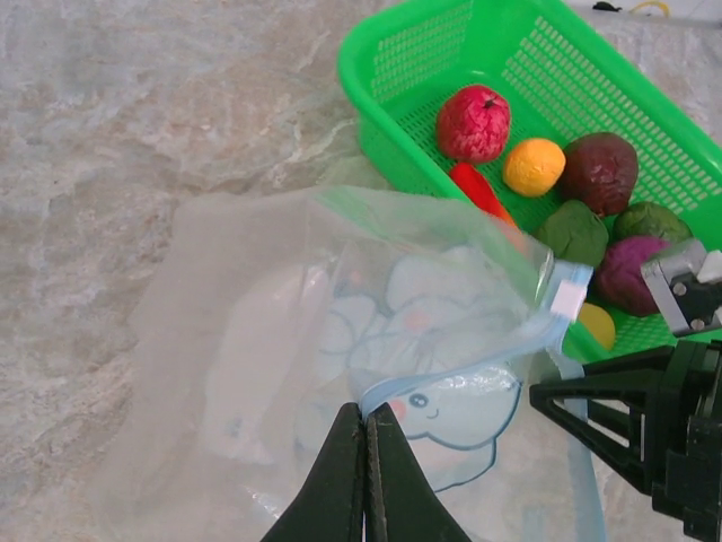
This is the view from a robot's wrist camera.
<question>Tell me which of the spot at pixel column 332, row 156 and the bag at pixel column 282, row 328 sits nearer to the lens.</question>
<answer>The bag at pixel column 282, row 328.</answer>
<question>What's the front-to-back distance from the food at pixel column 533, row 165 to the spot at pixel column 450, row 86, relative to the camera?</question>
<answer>8 cm.</answer>
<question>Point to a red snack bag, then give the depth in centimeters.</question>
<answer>No red snack bag in view, so I can't say.</answer>
